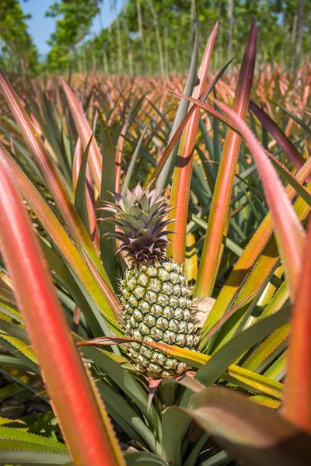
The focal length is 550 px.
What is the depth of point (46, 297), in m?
0.440
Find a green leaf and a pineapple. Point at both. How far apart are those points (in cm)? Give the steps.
Green leaf: pixel (82, 189), depth: about 81.6 cm
Pineapple: pixel (152, 283), depth: about 74.1 cm
Difference in the image plane: about 17.1 cm
Depth difference = 81.6 - 74.1 = 7.5 cm
Total distance = sqrt(difference in the image plane^2 + depth difference^2) = sqrt(17.1^2 + 7.5^2) = 18.7 cm
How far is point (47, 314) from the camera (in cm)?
43.8
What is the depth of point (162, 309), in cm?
74.3
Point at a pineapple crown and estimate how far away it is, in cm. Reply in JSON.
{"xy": [141, 224], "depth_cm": 73.9}
